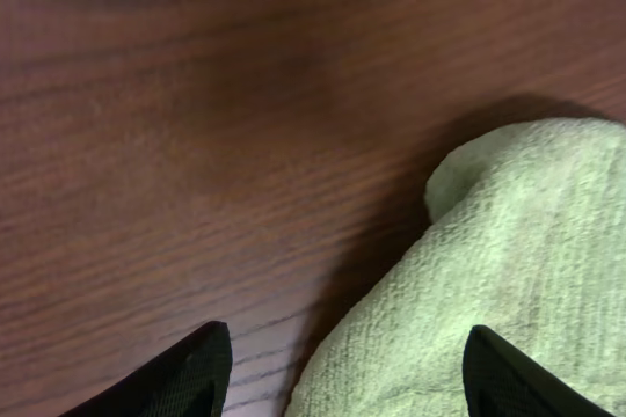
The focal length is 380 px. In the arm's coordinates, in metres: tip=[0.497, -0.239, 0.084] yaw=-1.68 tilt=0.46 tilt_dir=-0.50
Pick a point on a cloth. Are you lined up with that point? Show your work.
Cloth: pixel (559, 256)
Spot straight below the gripper: (307, 273)
Gap right in the picture ≈ 0.133 m
Gap up in the picture ≈ 0.008 m
Picture right, in the arm's axes = (cos(yaw), sin(yaw)) = (cos(-1.68), sin(-1.68)) = (-0.109, -0.994)
Picture up, in the arm's axes = (-sin(yaw), cos(yaw)) = (0.994, -0.109)
Move = gap right × picture right + gap up × picture up = 0.133 × (-0.109, -0.994) + 0.008 × (0.994, -0.109) = (-0.007, -0.133) m
Target = tip + move = (0.497, -0.239) + (-0.007, -0.133) = (0.490, -0.372) m
Length of the move = √((-0.007)² + (-0.133)²) = 0.133 m
Lined up (within 0.02 m)? 0.133 ≥ 0.02, so no
